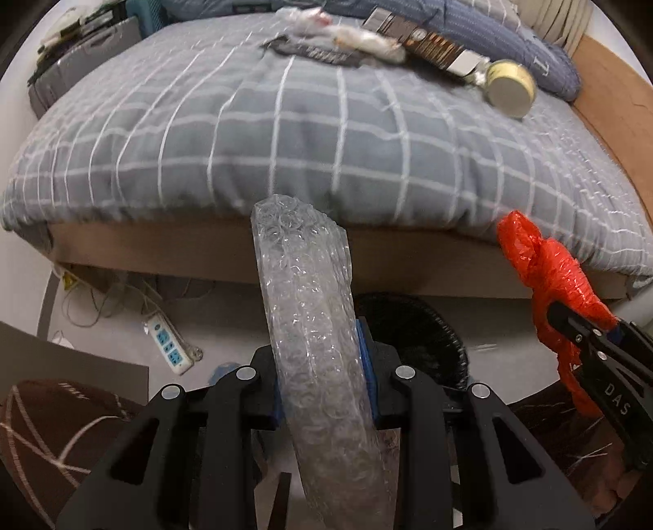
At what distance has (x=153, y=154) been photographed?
0.154m

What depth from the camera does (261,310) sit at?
2.027 feet

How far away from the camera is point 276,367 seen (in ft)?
0.261

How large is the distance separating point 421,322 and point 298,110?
1.198 feet

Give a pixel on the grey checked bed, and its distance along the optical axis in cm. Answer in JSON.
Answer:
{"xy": [326, 135], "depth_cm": 16.0}

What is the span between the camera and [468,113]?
187 mm

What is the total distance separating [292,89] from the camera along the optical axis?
0.161 m

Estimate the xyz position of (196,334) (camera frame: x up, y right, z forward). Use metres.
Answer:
(-0.171, -0.331, 0.575)

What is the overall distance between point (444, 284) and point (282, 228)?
0.323 meters

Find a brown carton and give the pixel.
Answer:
[429, 41]

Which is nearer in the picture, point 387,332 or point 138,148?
point 138,148

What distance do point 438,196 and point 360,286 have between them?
0.218 metres

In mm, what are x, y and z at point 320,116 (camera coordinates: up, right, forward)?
(110, -3, 159)

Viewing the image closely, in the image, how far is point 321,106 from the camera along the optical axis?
160 millimetres

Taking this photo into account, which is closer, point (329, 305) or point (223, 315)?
point (329, 305)

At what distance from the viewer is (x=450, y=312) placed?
654 millimetres

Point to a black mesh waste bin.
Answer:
(416,334)

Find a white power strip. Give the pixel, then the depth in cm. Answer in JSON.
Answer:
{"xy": [169, 350], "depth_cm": 52.3}

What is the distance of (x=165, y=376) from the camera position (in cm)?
51.5

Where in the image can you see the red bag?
(547,281)

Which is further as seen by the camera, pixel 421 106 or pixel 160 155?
pixel 421 106

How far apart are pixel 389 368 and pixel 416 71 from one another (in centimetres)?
35.4
